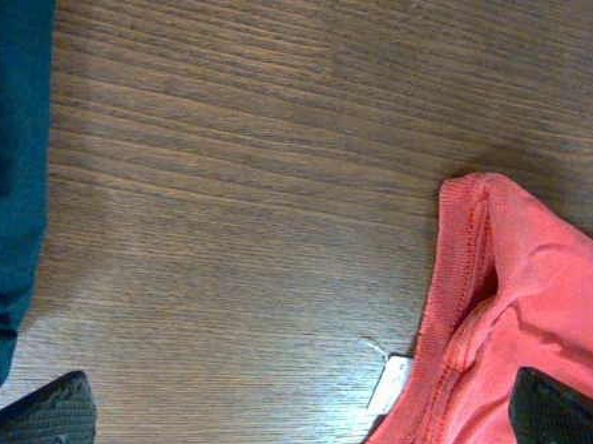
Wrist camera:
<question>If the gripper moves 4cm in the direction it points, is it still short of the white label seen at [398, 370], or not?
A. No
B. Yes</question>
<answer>B</answer>
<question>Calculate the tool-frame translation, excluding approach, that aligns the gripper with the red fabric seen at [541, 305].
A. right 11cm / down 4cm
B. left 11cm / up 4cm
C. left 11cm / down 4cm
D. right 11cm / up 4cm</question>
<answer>A</answer>
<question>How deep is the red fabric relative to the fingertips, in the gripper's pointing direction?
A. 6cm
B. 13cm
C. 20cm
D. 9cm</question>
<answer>D</answer>
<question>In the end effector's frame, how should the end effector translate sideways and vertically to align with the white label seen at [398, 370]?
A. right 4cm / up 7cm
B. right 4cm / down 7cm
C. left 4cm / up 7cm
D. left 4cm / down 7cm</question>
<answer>B</answer>
